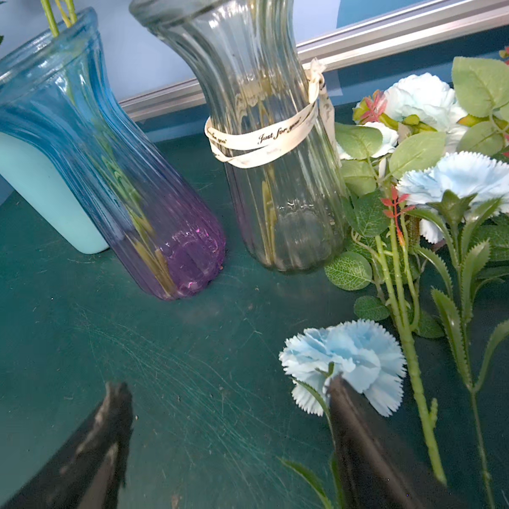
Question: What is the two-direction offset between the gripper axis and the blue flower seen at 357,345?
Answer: Right: 79 mm and down: 40 mm.

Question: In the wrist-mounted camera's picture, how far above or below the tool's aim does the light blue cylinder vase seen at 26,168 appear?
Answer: Up: 15 mm.

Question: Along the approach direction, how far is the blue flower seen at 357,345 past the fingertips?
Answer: 65 mm.

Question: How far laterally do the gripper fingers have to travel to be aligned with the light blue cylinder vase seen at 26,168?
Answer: Left: 220 mm.

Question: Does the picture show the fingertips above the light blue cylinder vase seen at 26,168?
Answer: No.

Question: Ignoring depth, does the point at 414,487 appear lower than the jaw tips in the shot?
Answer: Yes.

